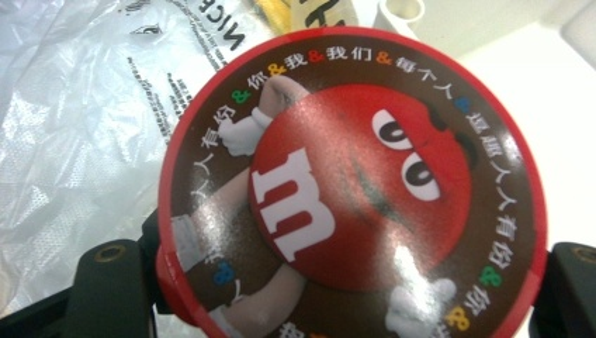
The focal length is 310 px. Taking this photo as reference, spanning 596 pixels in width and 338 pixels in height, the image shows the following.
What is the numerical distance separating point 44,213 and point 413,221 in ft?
0.52

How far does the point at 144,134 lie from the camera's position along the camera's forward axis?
187mm

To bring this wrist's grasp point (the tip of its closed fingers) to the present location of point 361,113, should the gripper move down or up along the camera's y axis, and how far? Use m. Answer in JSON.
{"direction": "up", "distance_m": 0.019}

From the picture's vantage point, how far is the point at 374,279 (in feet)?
0.20

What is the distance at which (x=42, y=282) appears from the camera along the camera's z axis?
128mm

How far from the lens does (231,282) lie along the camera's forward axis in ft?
0.20

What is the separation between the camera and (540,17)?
22.1 cm

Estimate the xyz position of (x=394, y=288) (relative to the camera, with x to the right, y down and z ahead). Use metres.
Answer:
(0.019, 0.024, 0.060)

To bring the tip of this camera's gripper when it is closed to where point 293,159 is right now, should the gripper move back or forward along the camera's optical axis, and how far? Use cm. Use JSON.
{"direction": "back", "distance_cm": 4.5}

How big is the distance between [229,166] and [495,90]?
213 millimetres

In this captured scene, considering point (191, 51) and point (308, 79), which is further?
point (191, 51)

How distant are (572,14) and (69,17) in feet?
1.11

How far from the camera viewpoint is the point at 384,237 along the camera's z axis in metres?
0.06

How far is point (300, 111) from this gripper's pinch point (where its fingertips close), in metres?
0.05

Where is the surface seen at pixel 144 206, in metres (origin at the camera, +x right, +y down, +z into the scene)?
(-0.070, 0.017, 0.140)

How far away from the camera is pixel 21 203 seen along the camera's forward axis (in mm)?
136

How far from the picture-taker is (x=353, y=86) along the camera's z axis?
0.241 feet

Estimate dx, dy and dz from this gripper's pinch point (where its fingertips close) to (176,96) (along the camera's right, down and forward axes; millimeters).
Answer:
(-88, -54, 87)

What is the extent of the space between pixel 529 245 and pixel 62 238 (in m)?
0.17

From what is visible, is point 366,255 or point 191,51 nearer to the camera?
point 366,255

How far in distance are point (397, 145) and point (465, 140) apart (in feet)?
0.05

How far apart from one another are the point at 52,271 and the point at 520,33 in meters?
0.32

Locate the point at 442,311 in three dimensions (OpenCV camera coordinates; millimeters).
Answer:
(28, 28, 59)

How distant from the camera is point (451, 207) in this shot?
6.5 centimetres

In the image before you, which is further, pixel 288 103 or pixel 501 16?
pixel 501 16
